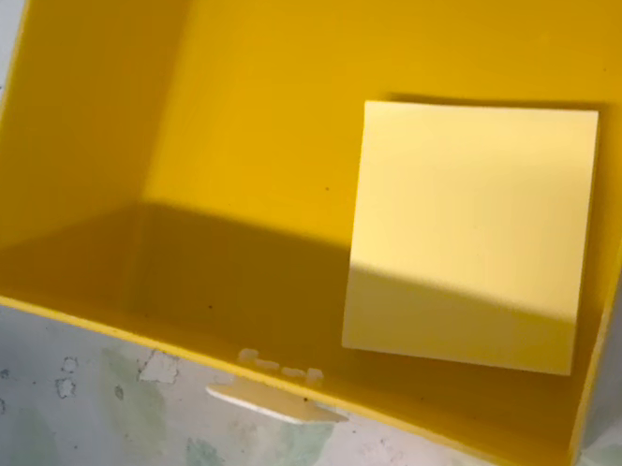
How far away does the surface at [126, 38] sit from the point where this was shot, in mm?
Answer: 259 mm
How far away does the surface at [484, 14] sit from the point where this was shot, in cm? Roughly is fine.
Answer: 23 cm
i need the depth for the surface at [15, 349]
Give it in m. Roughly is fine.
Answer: 0.29 m
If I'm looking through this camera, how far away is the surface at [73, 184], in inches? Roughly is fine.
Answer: 10 in
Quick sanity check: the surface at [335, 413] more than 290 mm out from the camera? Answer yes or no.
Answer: no
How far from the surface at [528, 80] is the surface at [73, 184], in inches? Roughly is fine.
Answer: 6 in
